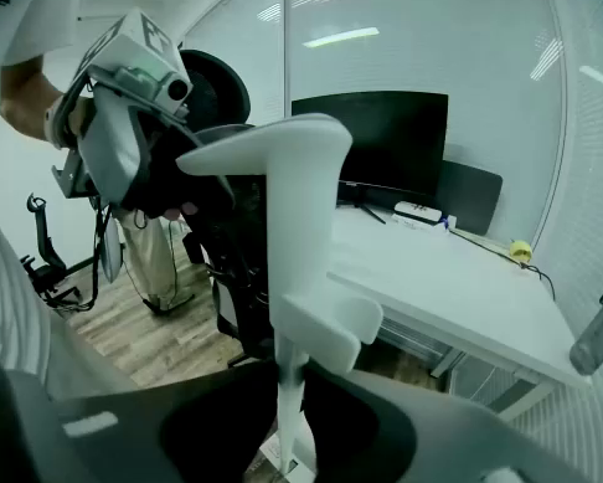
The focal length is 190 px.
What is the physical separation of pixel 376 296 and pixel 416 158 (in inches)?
20.95

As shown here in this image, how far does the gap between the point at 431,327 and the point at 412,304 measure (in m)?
0.054

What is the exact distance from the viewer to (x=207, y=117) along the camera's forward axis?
262 millimetres

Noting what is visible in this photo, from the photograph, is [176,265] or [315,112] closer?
[315,112]

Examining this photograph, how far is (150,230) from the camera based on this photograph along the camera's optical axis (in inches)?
37.41

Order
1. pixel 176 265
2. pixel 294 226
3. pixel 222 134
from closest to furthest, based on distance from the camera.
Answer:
1. pixel 294 226
2. pixel 222 134
3. pixel 176 265

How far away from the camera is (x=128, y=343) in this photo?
0.844 metres

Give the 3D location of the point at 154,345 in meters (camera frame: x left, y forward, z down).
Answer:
(0.936, 0.873, 0.633)

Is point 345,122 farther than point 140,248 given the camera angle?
No

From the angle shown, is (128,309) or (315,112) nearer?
(315,112)

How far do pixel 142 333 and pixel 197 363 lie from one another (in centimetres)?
54.3

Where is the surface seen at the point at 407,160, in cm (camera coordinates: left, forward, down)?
(-36.2, 59.4, -28.5)

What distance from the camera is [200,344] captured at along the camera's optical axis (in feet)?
3.063

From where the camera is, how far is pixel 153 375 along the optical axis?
2.278 ft

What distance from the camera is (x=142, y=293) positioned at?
4.242ft

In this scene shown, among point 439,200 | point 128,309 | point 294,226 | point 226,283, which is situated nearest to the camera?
point 294,226

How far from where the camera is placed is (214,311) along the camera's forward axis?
1206 mm

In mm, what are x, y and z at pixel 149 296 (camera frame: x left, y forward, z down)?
(1126, 1103, 370)

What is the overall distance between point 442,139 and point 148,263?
158.2 centimetres

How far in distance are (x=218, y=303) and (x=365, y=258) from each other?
489 mm

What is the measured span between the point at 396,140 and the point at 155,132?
2.283ft

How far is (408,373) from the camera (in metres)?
0.802

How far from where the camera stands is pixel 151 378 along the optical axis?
0.680 metres
